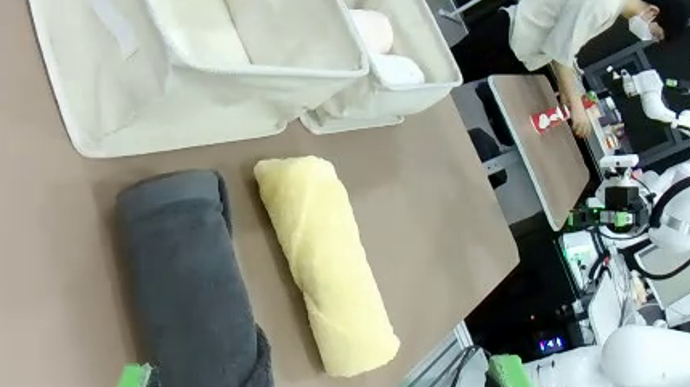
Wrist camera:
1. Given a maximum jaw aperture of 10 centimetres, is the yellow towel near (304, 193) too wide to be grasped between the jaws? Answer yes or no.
No
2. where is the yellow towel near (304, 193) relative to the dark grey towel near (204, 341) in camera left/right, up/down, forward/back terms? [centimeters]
right: 6.5; up: 10.6; forward: 16.2
